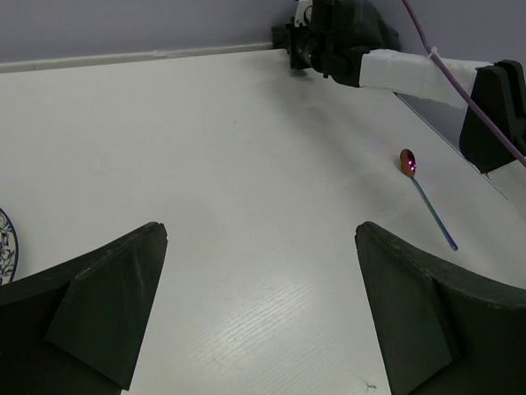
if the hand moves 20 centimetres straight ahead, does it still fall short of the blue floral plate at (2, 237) No
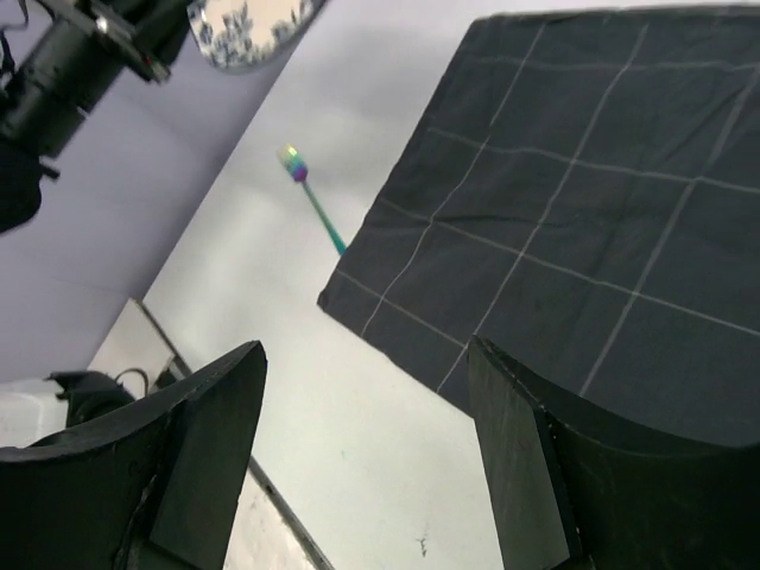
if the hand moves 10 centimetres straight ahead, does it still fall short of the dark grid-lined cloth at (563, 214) Yes
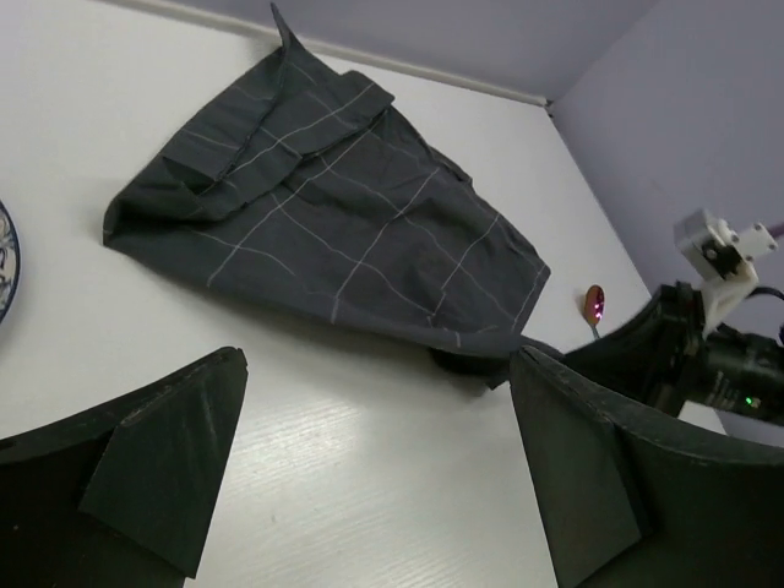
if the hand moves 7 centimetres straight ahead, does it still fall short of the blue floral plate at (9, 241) Yes
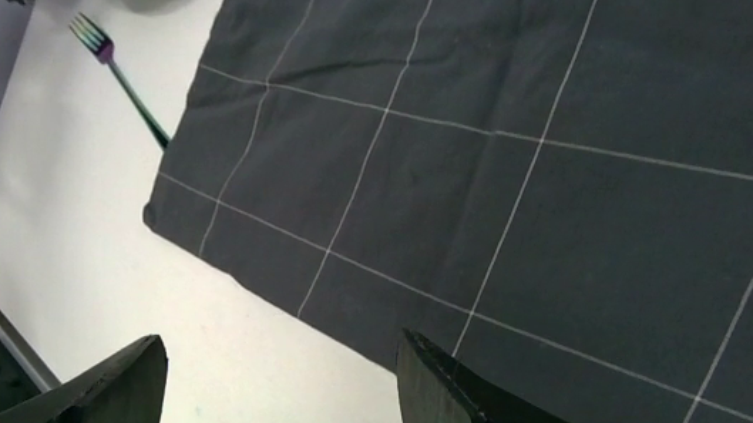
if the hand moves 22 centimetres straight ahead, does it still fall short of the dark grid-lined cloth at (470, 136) No
